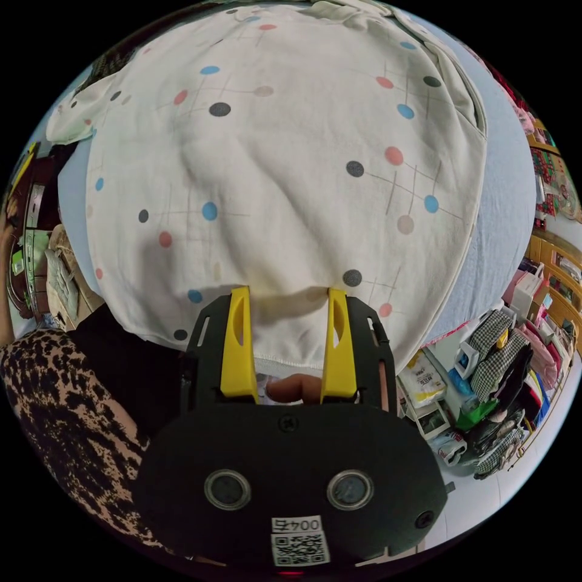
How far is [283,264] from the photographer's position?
147 mm

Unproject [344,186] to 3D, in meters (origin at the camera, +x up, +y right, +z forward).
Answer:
(0.090, 0.045, 0.120)

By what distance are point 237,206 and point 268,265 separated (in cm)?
5.6

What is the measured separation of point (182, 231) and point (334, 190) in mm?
137

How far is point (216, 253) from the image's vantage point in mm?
135

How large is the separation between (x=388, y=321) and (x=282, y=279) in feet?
0.470

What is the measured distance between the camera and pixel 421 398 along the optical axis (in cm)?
93.3

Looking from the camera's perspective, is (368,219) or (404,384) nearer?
(368,219)

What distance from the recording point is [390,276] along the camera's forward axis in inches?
6.54

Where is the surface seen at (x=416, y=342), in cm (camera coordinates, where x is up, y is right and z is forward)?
(-6.5, 17.6, 19.3)

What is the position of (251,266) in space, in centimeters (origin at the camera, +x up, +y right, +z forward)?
(2.5, -3.4, 14.5)

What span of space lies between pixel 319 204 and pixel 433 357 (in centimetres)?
174.3

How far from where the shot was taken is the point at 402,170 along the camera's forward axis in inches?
4.55

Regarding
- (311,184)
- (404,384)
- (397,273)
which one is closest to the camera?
(311,184)

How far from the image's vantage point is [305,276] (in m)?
0.155

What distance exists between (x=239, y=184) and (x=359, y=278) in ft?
0.458

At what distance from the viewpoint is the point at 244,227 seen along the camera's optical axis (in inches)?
5.09

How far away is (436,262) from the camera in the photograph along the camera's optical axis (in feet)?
0.499

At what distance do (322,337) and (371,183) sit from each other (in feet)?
0.551

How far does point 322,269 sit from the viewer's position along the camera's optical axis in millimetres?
156

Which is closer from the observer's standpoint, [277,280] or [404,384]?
[277,280]

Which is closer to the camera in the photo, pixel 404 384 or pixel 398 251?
pixel 398 251

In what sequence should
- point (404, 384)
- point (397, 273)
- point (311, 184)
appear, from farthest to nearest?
1. point (404, 384)
2. point (397, 273)
3. point (311, 184)
